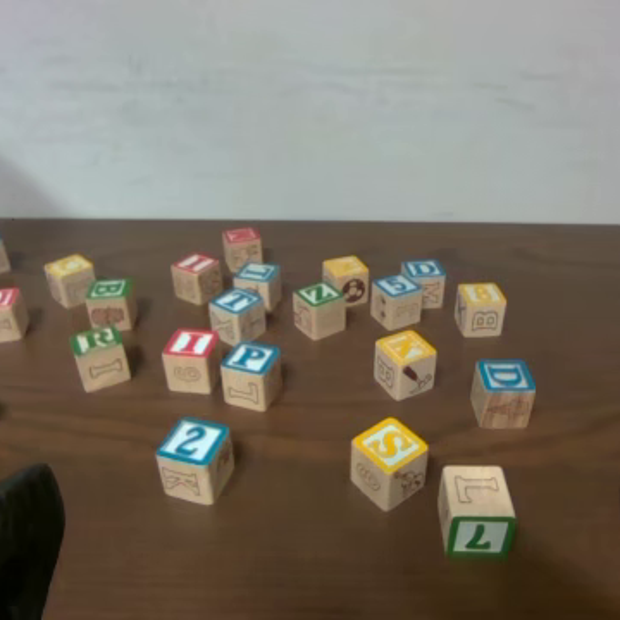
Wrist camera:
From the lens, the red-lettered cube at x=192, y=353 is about 35 cm away.
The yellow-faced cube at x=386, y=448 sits 19 cm from the gripper's fingertips.
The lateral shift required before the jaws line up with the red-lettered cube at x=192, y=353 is 9 cm to the left.
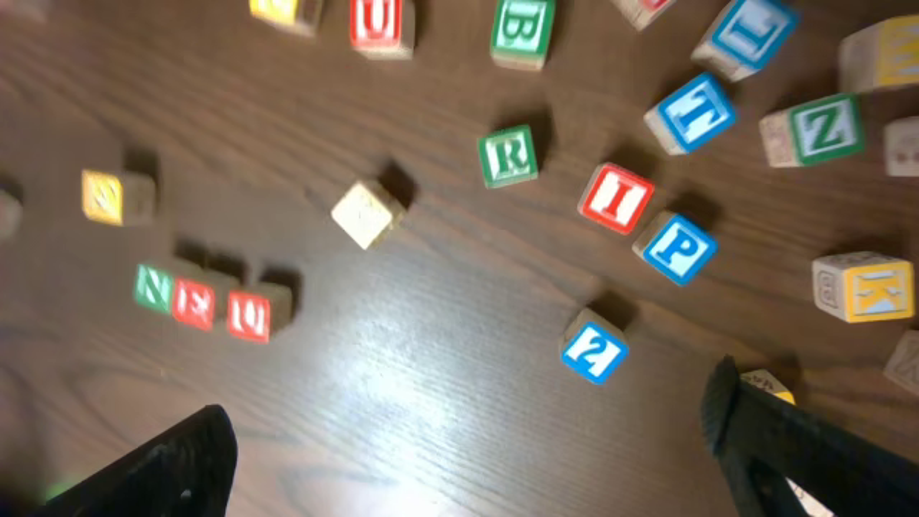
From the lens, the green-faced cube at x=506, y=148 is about 26 cm away.
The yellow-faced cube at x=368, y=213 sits 21 cm from the gripper's fingertips.
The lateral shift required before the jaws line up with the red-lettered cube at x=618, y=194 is 9 cm to the right.
